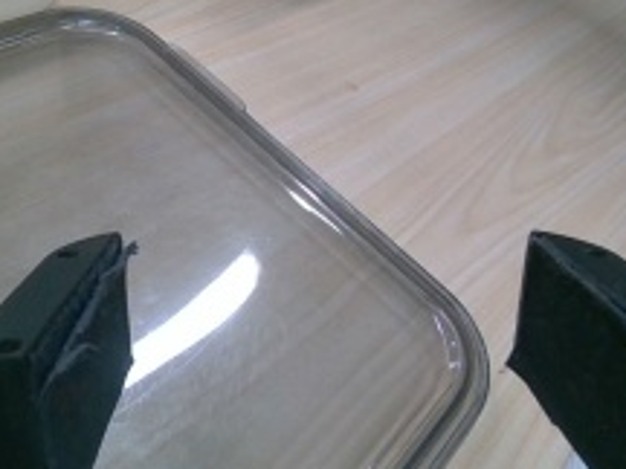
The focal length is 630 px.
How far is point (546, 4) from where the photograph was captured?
40.5cm

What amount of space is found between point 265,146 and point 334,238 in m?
0.045

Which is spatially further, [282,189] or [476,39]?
[476,39]

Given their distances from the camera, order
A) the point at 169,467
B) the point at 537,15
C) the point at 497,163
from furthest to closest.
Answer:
the point at 537,15 → the point at 497,163 → the point at 169,467

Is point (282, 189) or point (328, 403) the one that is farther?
point (282, 189)

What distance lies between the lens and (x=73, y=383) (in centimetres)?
7.6

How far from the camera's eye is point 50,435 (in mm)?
68

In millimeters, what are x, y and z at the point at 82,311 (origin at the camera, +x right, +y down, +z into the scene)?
(-30, 10, 80)

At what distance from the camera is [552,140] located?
309 millimetres

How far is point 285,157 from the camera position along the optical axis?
23.1cm

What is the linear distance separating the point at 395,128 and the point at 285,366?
129 mm

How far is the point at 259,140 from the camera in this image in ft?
0.768

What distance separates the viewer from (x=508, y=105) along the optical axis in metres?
0.314

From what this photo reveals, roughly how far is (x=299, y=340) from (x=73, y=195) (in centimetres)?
8.3

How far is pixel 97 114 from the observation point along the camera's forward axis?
0.702 ft

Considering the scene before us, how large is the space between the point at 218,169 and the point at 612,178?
19.4cm

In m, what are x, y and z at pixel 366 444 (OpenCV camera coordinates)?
(0.015, 0.058, 0.176)
